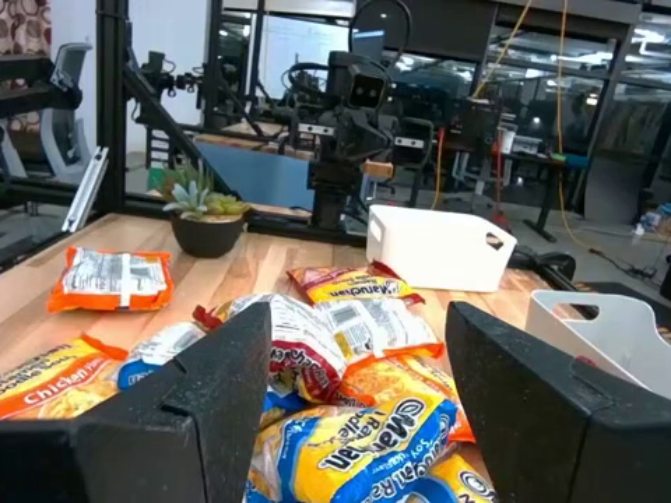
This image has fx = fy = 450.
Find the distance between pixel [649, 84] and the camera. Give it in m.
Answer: Approximately 4.660 m.
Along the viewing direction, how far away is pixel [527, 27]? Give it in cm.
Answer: Approximately 449.1 cm.
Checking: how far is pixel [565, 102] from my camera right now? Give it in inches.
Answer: Approximately 185.0 in.
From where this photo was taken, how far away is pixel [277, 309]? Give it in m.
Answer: Approximately 0.332 m.
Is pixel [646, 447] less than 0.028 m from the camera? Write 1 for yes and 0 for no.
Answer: 0
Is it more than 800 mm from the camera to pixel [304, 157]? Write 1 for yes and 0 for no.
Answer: 1
